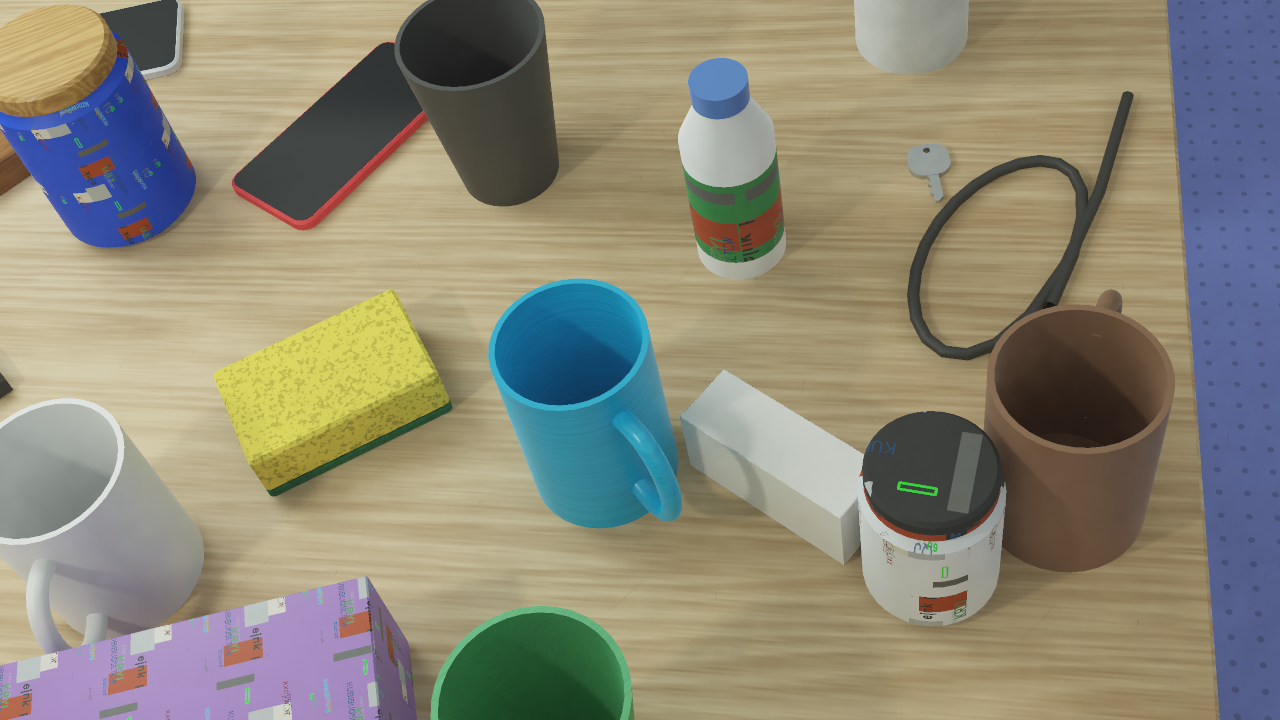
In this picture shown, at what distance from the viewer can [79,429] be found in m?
0.76

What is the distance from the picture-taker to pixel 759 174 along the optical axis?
0.80m

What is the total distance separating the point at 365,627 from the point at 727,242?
290 mm

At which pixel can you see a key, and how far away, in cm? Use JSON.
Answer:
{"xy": [929, 166], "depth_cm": 88.0}

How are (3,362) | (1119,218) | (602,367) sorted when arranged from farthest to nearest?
1. (3,362)
2. (1119,218)
3. (602,367)

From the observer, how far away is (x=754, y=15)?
0.98 m

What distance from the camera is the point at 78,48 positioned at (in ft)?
2.81

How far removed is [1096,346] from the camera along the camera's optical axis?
0.70 meters

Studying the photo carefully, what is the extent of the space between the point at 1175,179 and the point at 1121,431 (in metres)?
0.19

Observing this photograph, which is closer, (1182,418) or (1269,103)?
(1182,418)

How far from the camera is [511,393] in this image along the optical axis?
0.70 meters

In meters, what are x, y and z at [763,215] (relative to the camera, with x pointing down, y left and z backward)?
(-0.077, -0.066, -0.821)

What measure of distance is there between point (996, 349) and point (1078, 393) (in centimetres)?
8.0

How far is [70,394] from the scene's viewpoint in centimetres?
88.0

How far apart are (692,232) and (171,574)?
339 mm

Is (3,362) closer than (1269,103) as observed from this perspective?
Yes

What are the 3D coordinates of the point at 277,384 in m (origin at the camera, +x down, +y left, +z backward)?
(0.013, 0.192, -0.817)

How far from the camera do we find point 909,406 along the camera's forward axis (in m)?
0.79
